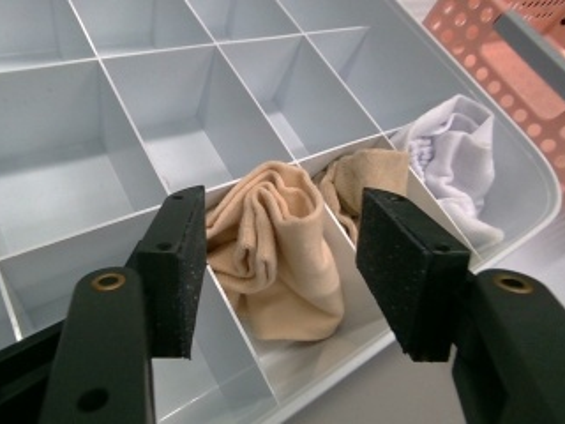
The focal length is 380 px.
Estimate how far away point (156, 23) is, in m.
0.250
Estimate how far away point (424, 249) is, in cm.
7.1
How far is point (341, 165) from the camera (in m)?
0.193
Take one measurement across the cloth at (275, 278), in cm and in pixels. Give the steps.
Actual size ~ 7.7 cm
Endpoints: (252, 171), (289, 338)
Apparent size = sqrt((289 - 252)**2 + (338 - 171)**2) = 171 px
